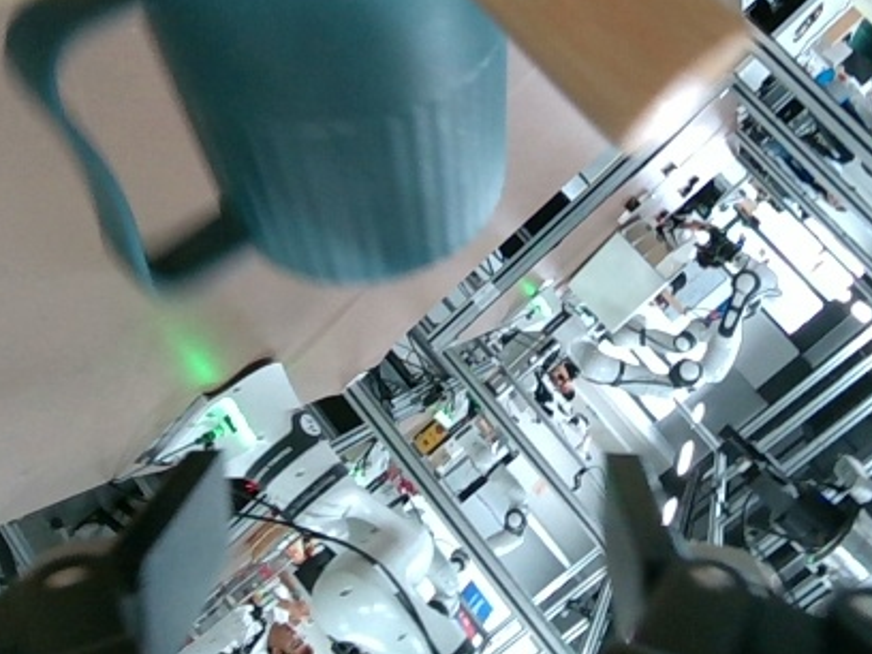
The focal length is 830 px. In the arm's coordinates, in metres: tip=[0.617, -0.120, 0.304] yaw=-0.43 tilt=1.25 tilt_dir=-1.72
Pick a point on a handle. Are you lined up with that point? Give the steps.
Handle: at (54, 22)
Where the gripper would land if lowered straight down: (202, 247)
Offset right in the image ≈ 0.007 m (as if seen from straight overhead; perspective puts the point's pixel left of the landing spot)
Offset up in the image ≈ 0.049 m
Image right, in the arm's axes = (cos(yaw), sin(yaw)) = (cos(-0.43), sin(-0.43)) = (0.909, -0.417)
Image up, in the arm's axes = (-sin(yaw), cos(yaw)) = (0.417, 0.909)
Move = offset right * image right + offset up * image up = 0.007 * (0.909, -0.417) + 0.049 * (0.417, 0.909) = (0.027, 0.042) m
Goal = tip + move = (0.617, -0.120) + (0.027, 0.042) = (0.644, -0.078) m
Length of the move = sqrt(0.027^2 + 0.042^2) = 0.050 m
Lined up (within 0.02 m)? 0.050 >= 0.02, so no
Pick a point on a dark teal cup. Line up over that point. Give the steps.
Dark teal cup: at (338, 75)
Where the gripper would land if lowered straight down: (202, 247)
Offset right in the image ≈ 0.039 m
Offset up in the image ≈ 0.047 m
Image right, in the arm's axes = (cos(yaw), sin(yaw)) = (cos(-0.43), sin(-0.43)) = (0.909, -0.417)
Image up, in the arm's axes = (-sin(yaw), cos(yaw)) = (0.417, 0.909)
Move = offset right * image right + offset up * image up = 0.039 * (0.909, -0.417) + 0.047 * (0.417, 0.909) = (0.055, 0.026) m
Goal = tip + move = (0.617, -0.120) + (0.055, 0.026) = (0.672, -0.094) m
Length of the move = sqrt(0.055^2 + 0.026^2) = 0.061 m
Lined up already (within 0.02 m)? 0.061 >= 0.02, so no
